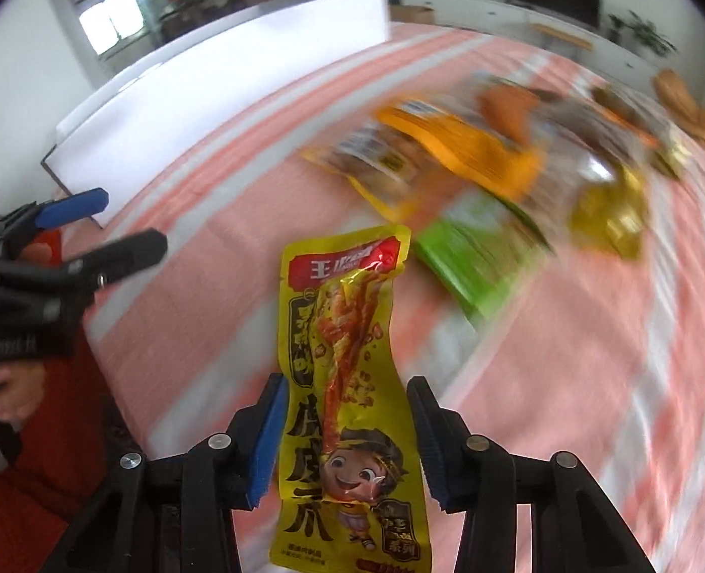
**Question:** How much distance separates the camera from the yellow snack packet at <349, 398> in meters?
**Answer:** 0.105

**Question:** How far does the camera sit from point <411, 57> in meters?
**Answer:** 0.327

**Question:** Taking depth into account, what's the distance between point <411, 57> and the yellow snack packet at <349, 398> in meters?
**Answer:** 0.418

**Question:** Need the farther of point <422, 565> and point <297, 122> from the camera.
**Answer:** point <297, 122>

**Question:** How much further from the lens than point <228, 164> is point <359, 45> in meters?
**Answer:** 0.130

